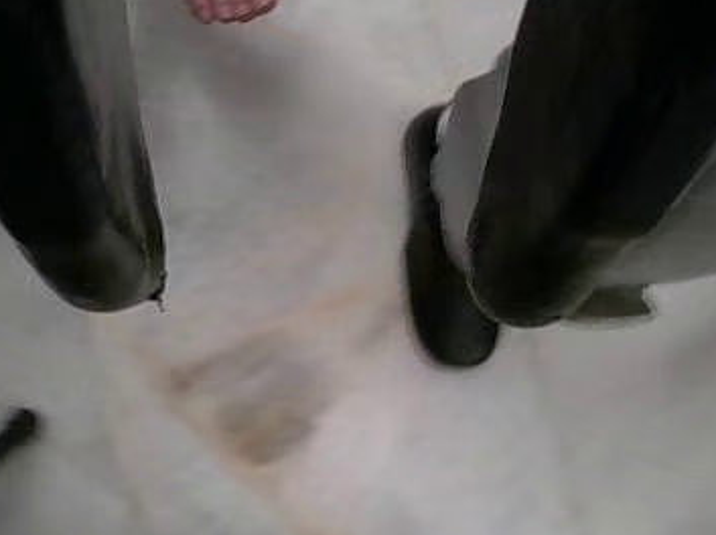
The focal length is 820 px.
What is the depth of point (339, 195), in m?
0.611
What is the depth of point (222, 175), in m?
0.612
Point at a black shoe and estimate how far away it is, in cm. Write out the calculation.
Pixel: (451, 327)
Edge pixels: (405, 133), (466, 367)
Size in the image = sqrt((466 - 405)**2 + (367 - 133)**2) = 242 px
Physical size ~ 18.0 cm
Depth = focal length * physical size / size in the image = 820 * 18.0 / 242 = 61.0 cm
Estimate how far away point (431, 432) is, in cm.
60.4
